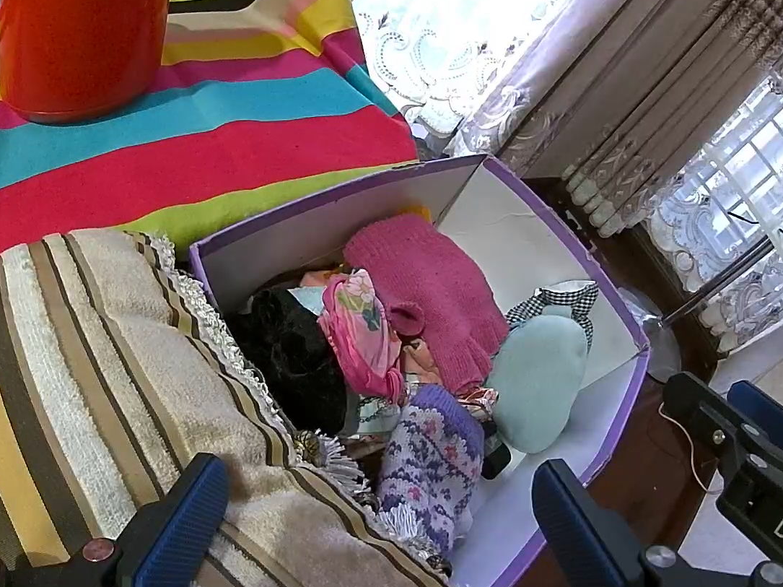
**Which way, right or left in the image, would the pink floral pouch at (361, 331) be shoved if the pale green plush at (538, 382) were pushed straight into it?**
left

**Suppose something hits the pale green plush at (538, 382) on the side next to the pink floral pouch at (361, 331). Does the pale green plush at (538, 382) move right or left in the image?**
right

